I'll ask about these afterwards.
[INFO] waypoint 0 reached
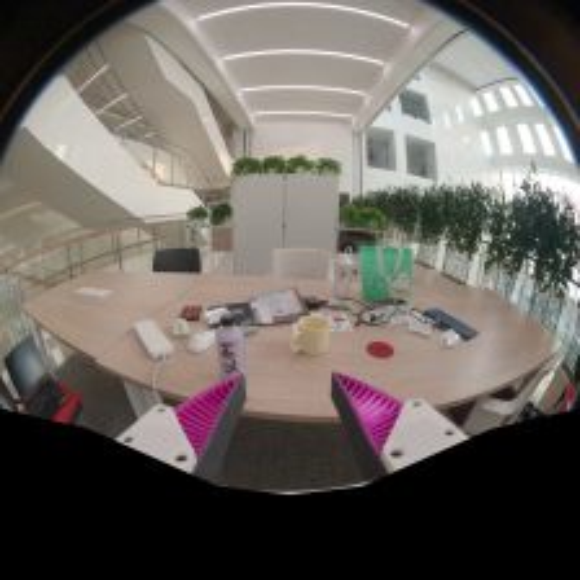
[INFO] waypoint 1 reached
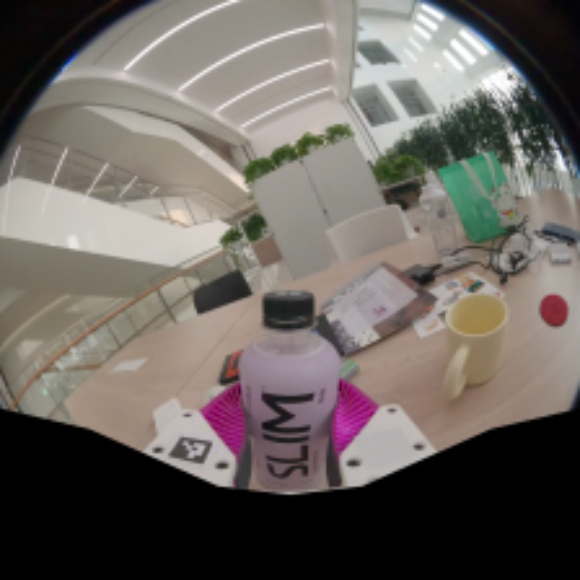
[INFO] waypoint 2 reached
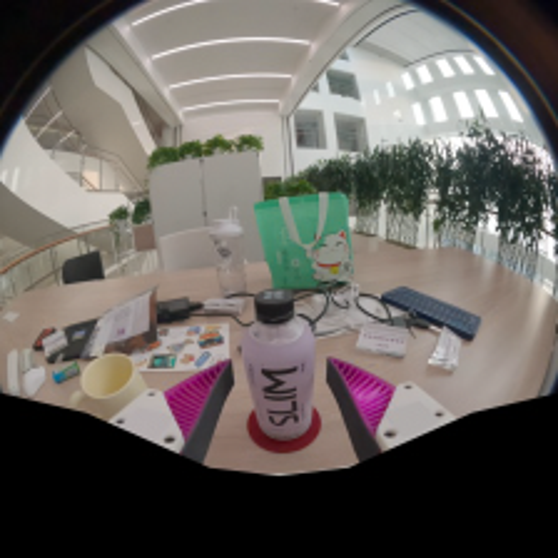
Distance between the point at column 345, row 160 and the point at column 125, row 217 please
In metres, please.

4.04 m

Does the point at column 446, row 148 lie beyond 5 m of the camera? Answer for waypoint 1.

no

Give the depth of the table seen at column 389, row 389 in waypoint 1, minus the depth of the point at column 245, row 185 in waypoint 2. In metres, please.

-2.44 m

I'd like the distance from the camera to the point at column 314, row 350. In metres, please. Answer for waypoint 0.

0.63 m

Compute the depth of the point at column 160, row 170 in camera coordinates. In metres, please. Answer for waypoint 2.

2.40 m

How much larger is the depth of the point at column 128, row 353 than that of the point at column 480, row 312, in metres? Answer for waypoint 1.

1.05 m

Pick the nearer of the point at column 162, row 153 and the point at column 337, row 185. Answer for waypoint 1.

the point at column 337, row 185

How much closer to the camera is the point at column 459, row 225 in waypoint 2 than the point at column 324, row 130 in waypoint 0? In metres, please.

4.85 m

